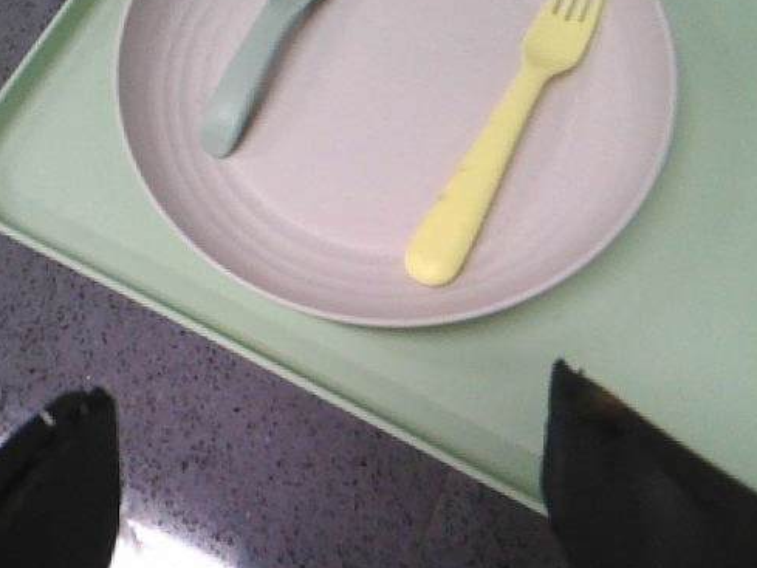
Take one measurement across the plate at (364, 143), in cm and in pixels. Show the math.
True size ≈ 22.1 cm
Edge pixels: (121, 102), (672, 102)
Size in pixels = 672 − 121 = 551 px
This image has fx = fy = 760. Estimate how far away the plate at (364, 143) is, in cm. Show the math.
Depth = focal length × true size / size in pixels = 760 × 22.1 / 551 = 30.5 cm
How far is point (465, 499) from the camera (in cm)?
28.0
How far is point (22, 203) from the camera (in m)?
0.327
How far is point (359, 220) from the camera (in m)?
0.316
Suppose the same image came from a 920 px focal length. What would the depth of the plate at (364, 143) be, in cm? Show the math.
Depth = focal length × true size / size in pixels = 920 × 22.1 / 551 = 36.9 cm
